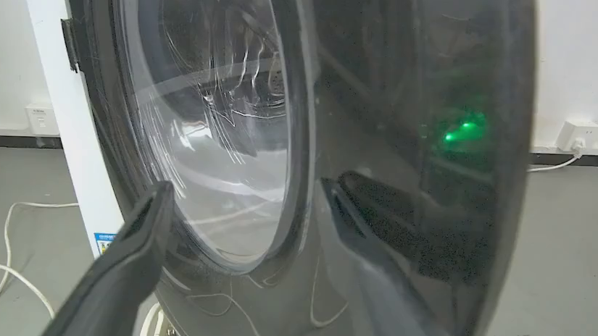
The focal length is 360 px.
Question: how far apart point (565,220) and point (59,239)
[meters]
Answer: around 1.261 meters

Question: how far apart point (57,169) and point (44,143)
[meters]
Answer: around 0.175 meters

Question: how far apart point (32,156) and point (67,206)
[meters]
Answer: around 0.355 meters

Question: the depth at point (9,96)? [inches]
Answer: around 38.9 inches

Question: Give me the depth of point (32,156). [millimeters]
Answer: around 1037 millimeters

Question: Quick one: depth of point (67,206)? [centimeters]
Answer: around 84.3 centimeters

